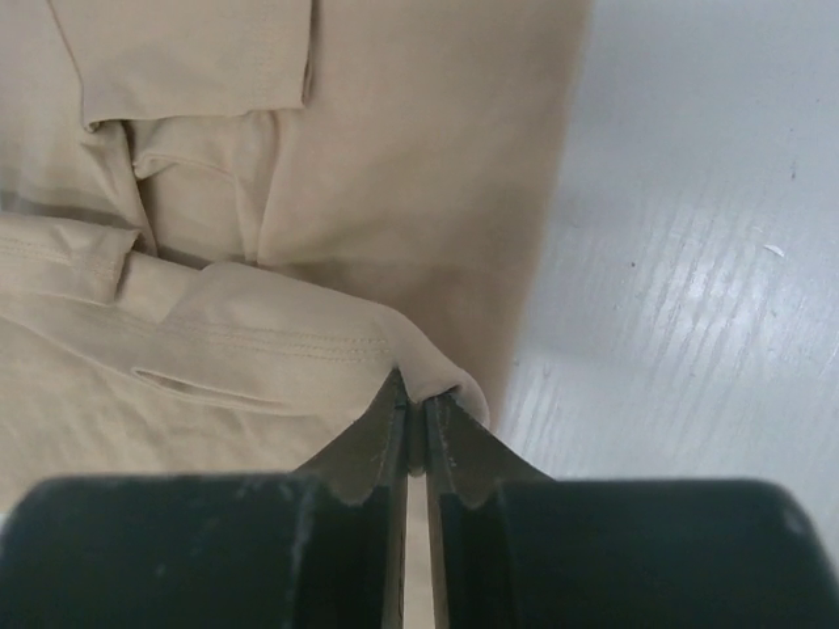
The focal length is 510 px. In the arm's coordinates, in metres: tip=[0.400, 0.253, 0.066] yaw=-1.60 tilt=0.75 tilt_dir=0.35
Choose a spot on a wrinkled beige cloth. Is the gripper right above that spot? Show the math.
Wrinkled beige cloth: pixel (214, 160)
Going straight down, the gripper lands at: (461, 343)
Gap right in the picture ≈ -0.107 m
Gap up in the picture ≈ 0.072 m
Picture right, in the arm's axes = (cos(yaw), sin(yaw)) = (cos(-1.60), sin(-1.60)) = (-0.029, -1.000)
Picture up, in the arm's axes = (-sin(yaw), cos(yaw)) = (1.000, -0.029)
Move = gap right · picture right + gap up · picture up = -0.107 · (-0.029, -1.000) + 0.072 · (1.000, -0.029) = (0.075, 0.105) m
New position = tip + move = (0.400, 0.253) + (0.075, 0.105) = (0.475, 0.358) m
Length of the move = √(0.075² + 0.105²) = 0.129 m
Lined up (within 0.02 m)? 0.129 ≥ 0.02, so no
